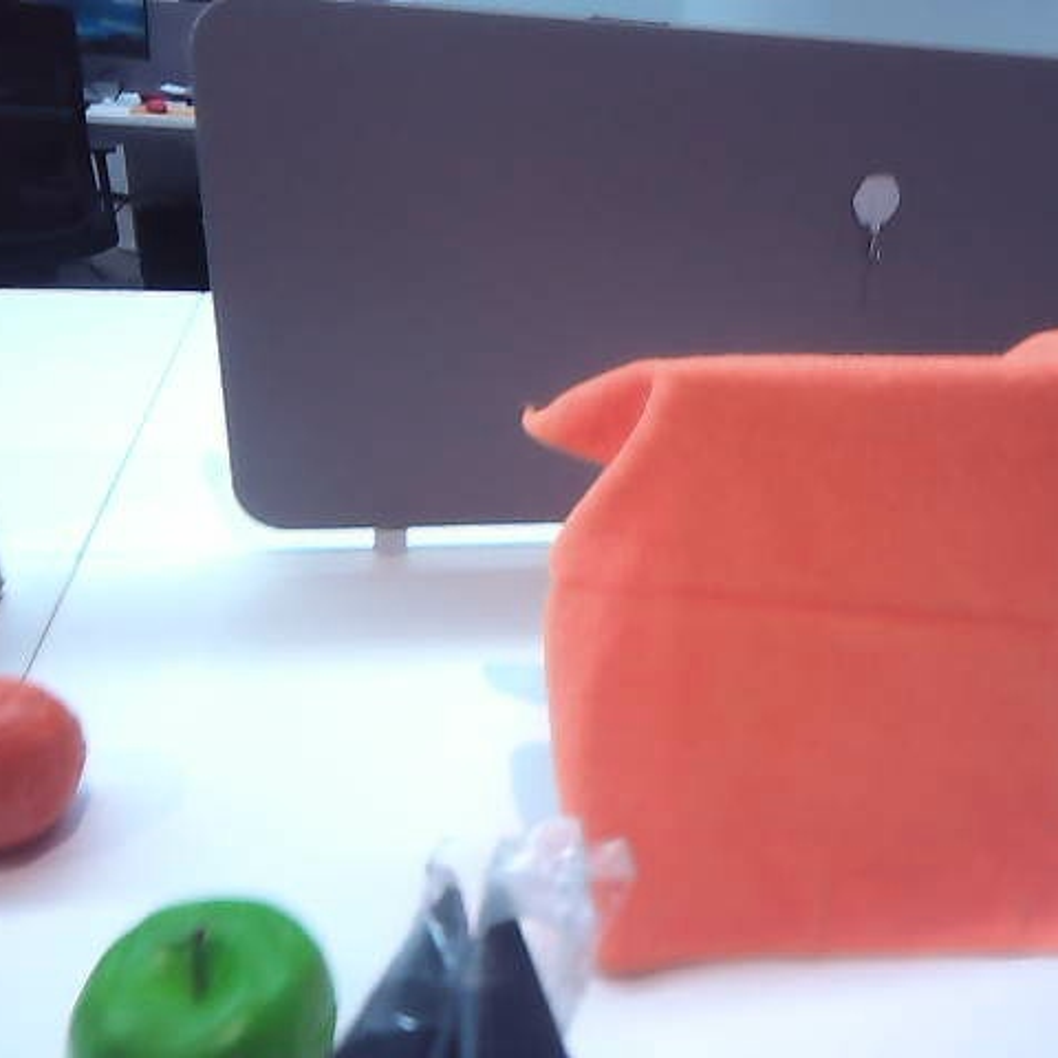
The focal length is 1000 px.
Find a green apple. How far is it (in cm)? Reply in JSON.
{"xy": [212, 979], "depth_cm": 30.4}
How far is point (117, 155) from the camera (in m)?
3.488
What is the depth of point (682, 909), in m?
0.400
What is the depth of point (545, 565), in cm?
70.0
